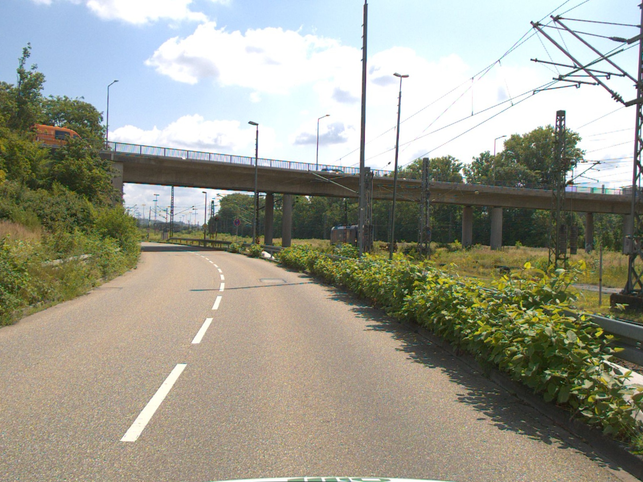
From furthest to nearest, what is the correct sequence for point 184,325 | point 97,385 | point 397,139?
point 397,139
point 184,325
point 97,385

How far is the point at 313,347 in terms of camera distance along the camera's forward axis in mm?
9019

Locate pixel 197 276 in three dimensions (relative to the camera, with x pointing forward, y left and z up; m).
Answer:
(24.09, 4.60, -1.28)

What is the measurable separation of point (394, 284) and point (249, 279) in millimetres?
11680

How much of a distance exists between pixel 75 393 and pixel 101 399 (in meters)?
0.34

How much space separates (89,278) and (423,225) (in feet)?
147

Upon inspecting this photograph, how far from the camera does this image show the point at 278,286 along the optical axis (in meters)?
19.6

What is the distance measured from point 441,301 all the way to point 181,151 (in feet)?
174

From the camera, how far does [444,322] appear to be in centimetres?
858

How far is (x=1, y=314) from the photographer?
11116 millimetres

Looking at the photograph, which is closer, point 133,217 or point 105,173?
point 133,217

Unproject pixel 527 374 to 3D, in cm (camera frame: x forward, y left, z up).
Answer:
(612, -193, -119)

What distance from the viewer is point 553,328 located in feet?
18.4

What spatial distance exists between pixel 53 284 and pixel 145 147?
44.4m

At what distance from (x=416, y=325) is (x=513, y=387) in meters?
4.32

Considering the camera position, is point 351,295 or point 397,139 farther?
point 397,139

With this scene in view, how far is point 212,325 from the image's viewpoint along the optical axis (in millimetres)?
11191

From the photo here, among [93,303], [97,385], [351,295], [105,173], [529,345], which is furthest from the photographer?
[105,173]

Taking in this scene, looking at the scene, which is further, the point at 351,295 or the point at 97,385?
the point at 351,295

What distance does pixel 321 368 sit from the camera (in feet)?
25.0

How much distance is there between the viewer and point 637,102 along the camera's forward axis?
1796 centimetres

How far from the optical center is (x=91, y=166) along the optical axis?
161ft

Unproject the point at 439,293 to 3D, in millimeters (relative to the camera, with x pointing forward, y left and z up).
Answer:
(9353, -1686, -717)
